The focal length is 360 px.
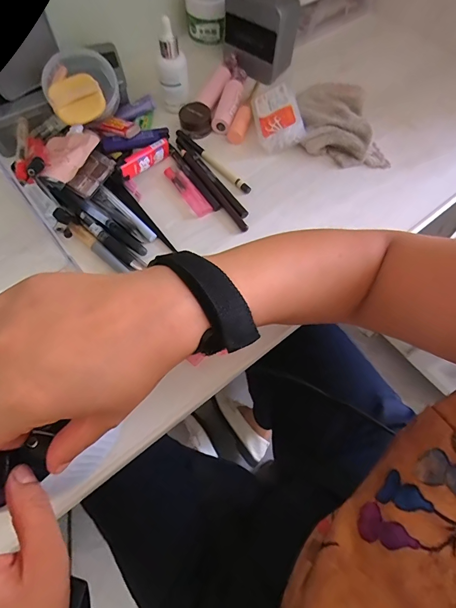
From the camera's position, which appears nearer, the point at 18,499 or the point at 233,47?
the point at 18,499

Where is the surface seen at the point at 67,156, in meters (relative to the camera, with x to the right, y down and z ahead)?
(-0.172, -0.159, 0.387)

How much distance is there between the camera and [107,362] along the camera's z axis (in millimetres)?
168

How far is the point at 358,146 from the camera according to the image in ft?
1.367

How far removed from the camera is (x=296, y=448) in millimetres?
527

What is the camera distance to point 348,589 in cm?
19.8

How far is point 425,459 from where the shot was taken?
21.2 cm

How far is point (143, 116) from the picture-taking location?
45.2 cm

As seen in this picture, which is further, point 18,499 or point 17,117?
point 17,117

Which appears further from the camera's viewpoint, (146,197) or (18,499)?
(146,197)

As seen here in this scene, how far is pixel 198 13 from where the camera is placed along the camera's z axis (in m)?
0.483

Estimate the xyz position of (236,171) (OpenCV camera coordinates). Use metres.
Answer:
(0.010, -0.158, 0.428)

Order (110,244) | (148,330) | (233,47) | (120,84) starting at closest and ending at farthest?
(148,330) → (110,244) → (120,84) → (233,47)

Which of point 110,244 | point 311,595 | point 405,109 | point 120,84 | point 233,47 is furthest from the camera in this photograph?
point 405,109

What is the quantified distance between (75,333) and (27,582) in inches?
4.81

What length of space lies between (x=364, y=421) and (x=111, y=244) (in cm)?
39.9

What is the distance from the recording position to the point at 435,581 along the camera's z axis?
183 mm

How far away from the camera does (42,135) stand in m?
0.423

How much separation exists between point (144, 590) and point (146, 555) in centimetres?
4.4

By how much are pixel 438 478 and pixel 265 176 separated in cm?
35.3

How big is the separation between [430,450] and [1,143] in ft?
1.712

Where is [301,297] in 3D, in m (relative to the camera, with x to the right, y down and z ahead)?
(0.048, -0.005, 0.238)

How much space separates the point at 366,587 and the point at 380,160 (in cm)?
41.4
